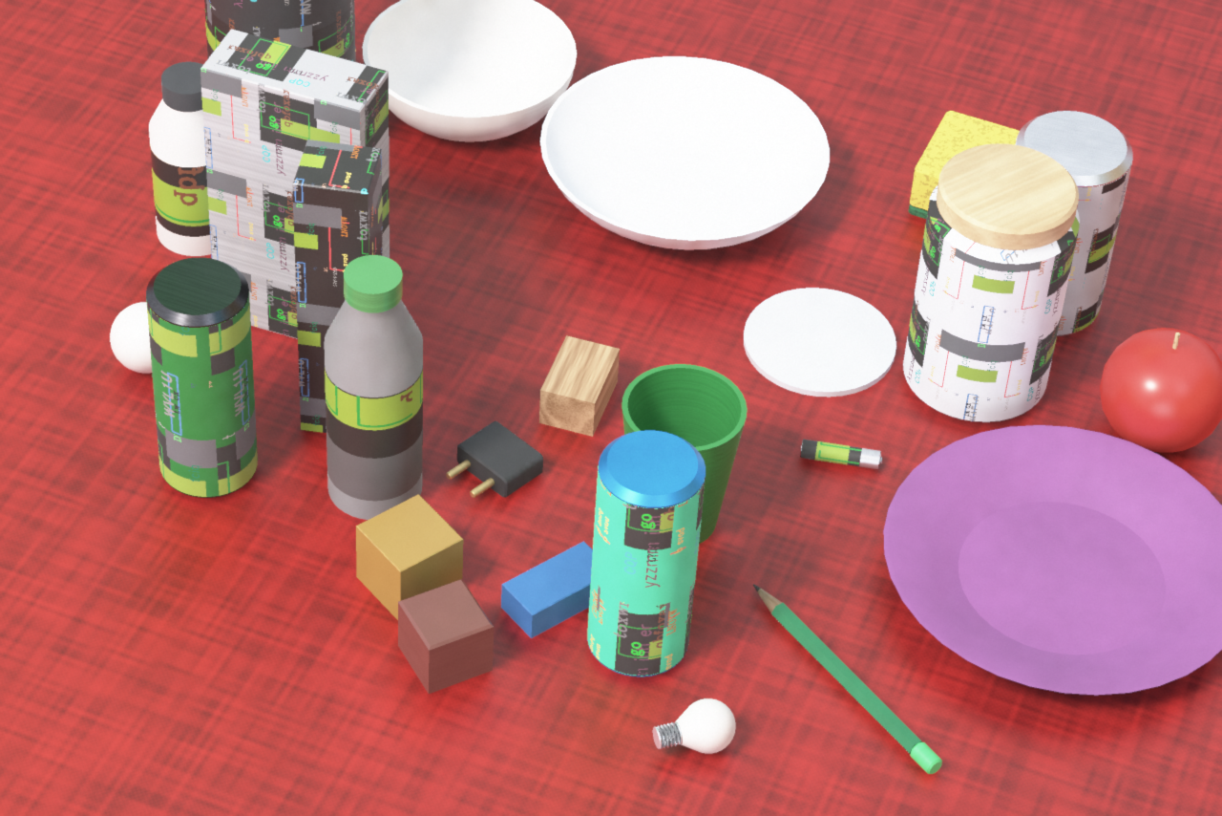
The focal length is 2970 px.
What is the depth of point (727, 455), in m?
1.554
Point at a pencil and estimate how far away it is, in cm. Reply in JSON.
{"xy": [853, 683], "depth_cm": 152.6}
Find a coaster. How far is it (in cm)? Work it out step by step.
Pixel: (819, 342)
Edge pixels: (744, 342), (895, 342)
Size in pixels = 895 - 744 = 151 px
Actual size ≈ 8.8 cm
Distance from the camera = focal length × actual size / size in pixels = 2970 × 8.8 / 151 = 173.1 cm
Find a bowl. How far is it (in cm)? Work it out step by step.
Pixel: (684, 151)
Edge pixels: (540, 141), (827, 165)
Size in pixels = √((827 - 540)² + (165 - 141)²) = 288 px
Actual size ≈ 17.4 cm
Distance from the camera = focal length × actual size / size in pixels = 2970 × 17.4 / 288 = 179.4 cm
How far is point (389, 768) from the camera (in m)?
1.483
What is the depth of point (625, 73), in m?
1.843
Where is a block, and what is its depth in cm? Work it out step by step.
Pixel: (550, 590)
Edge pixels: (509, 615), (590, 572)
Size in pixels = √((590 - 509)² + (615 - 572)²) = 92 px
Actual size ≈ 4.8 cm
Distance from the camera = focal length × actual size / size in pixels = 2970 × 4.8 / 92 = 155.0 cm
